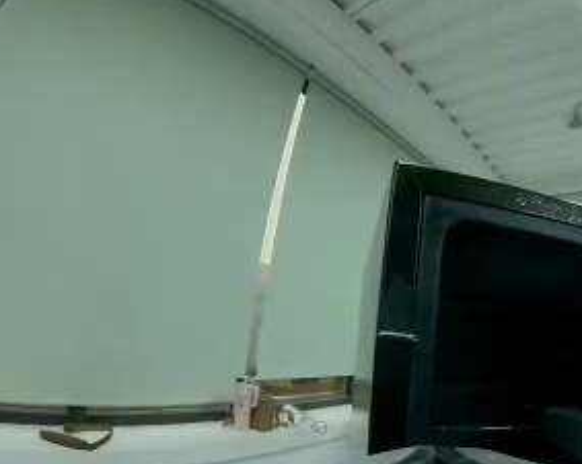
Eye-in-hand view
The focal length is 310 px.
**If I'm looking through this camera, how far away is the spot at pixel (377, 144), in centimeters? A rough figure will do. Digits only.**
247

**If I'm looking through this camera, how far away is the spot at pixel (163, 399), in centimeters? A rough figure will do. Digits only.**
149

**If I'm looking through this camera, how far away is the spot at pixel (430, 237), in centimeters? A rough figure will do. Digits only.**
17

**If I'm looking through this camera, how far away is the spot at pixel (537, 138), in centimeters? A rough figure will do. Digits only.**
235

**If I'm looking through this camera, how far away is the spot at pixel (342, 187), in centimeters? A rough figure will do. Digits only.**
223

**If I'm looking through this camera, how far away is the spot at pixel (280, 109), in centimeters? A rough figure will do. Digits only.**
204

